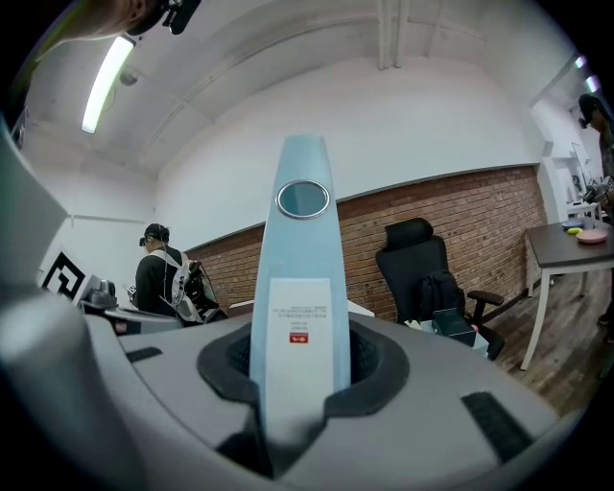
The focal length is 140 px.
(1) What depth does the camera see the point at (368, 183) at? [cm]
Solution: Approx. 94.9cm.
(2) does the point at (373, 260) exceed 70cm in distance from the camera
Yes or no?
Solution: Yes.
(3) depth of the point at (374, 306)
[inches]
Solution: Approx. 41.2in.
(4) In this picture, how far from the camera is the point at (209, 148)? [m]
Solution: Approx. 1.418m.
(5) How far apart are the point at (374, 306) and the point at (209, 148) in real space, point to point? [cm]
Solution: Approx. 247.0cm.
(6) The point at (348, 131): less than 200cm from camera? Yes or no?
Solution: Yes.
